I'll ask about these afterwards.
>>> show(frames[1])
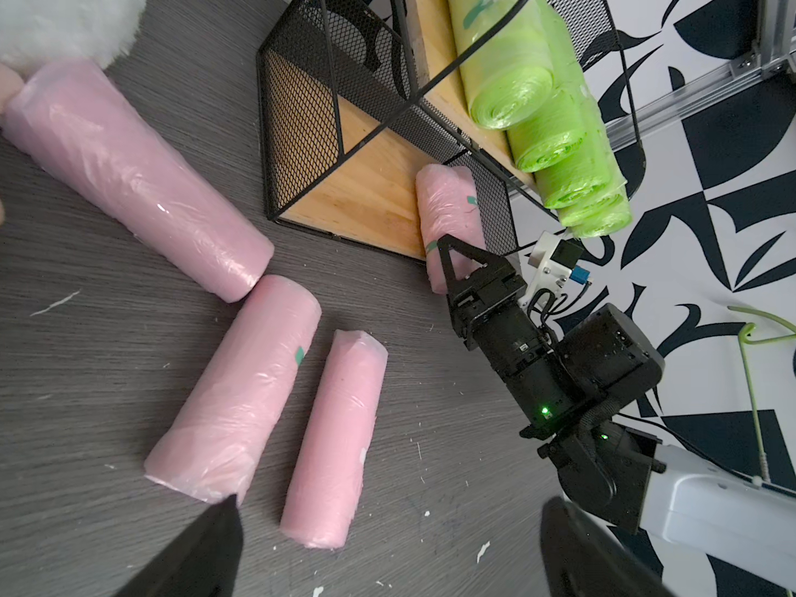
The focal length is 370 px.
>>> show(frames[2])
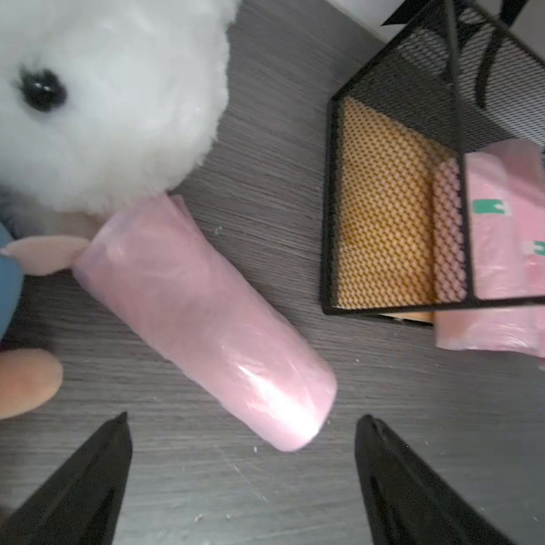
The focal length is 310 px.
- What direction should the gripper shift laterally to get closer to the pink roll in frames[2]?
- left
